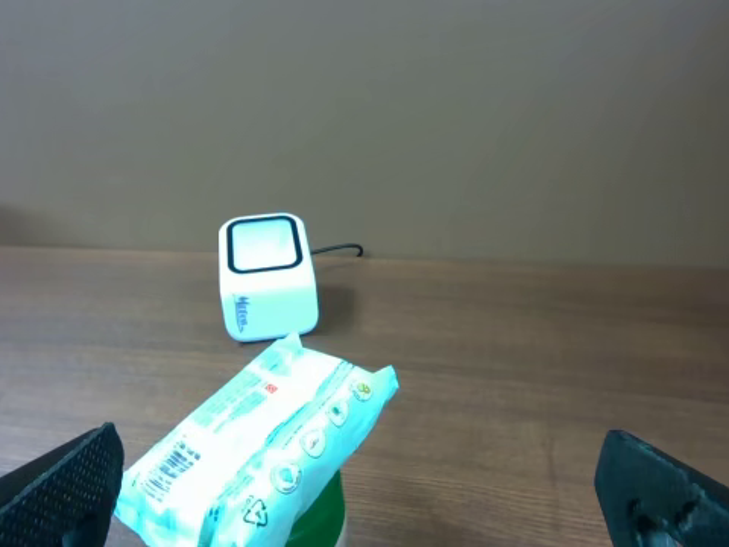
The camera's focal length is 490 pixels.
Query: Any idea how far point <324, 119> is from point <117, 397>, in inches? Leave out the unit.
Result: 14.2
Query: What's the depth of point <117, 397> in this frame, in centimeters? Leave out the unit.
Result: 40.0
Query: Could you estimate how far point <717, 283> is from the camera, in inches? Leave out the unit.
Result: 21.0
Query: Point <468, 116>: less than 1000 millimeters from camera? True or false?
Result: true
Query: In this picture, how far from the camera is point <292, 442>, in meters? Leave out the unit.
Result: 0.196
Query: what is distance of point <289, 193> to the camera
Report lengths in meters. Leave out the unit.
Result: 0.617
